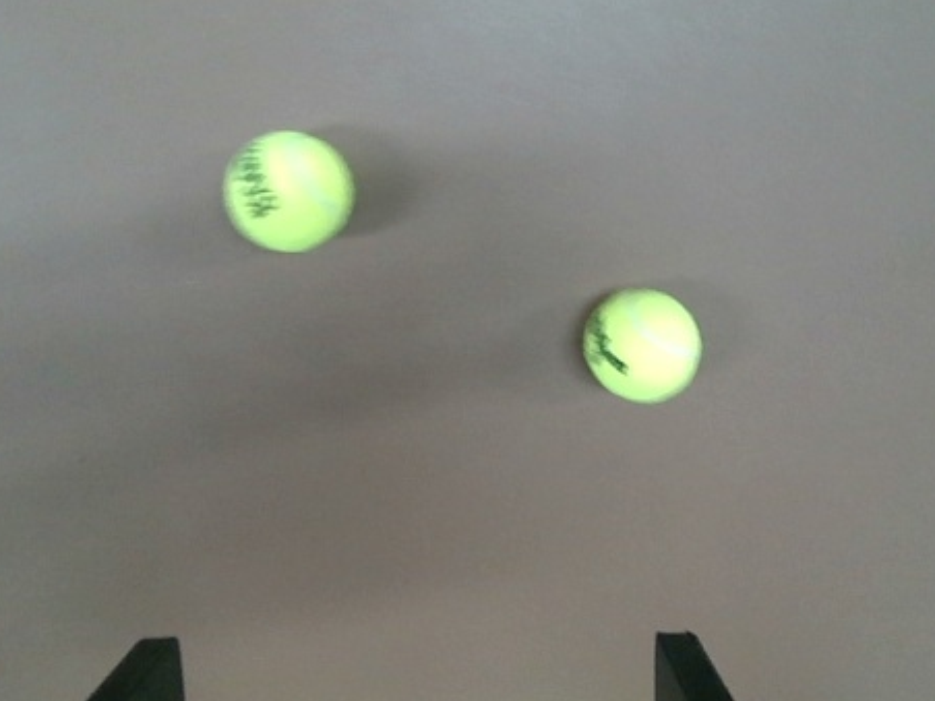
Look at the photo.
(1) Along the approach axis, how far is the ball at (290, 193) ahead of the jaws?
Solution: 11.2 inches
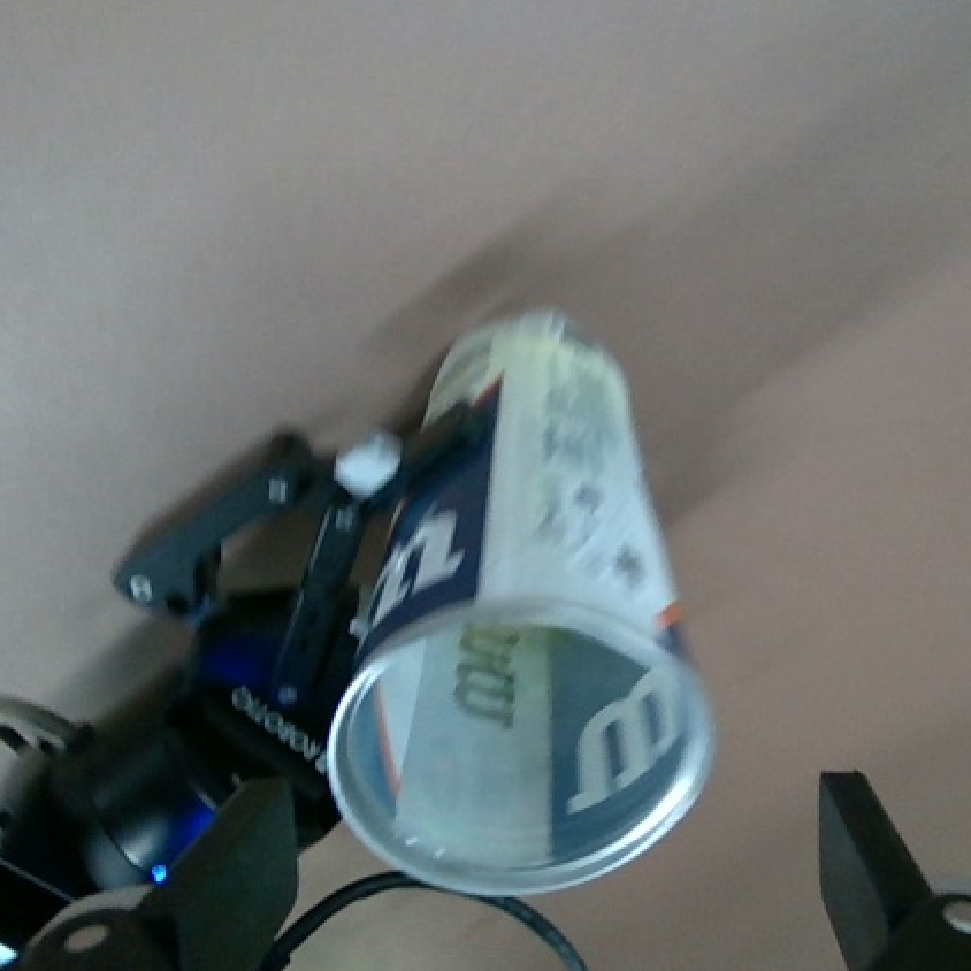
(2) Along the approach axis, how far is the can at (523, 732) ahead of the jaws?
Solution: 3.2 inches
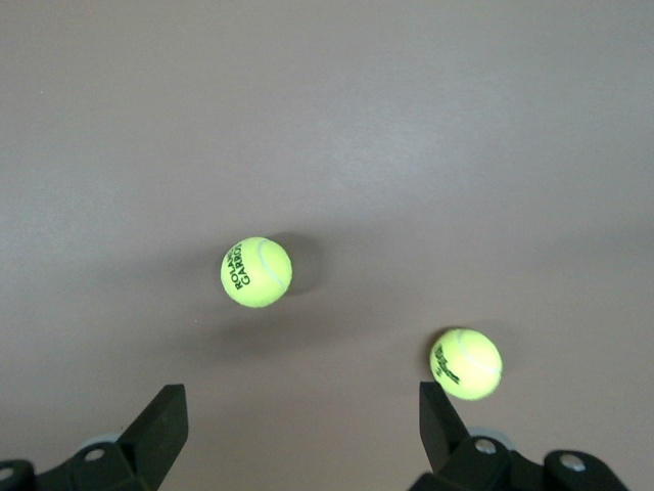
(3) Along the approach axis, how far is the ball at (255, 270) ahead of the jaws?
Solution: 7.8 inches
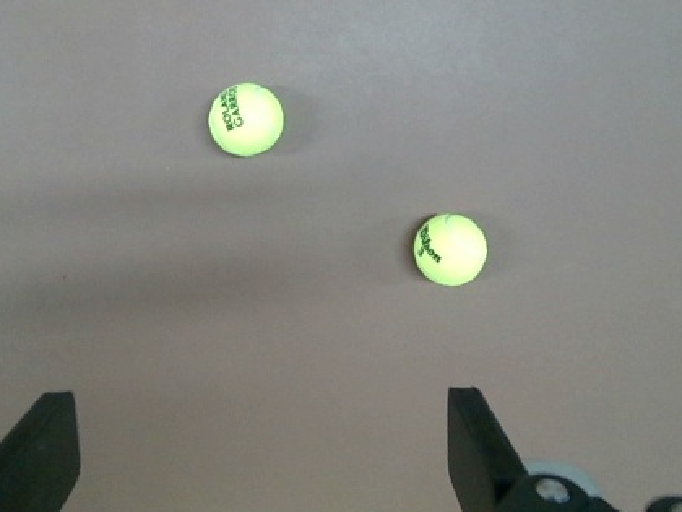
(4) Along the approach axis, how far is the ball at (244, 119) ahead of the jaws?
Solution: 15.9 inches
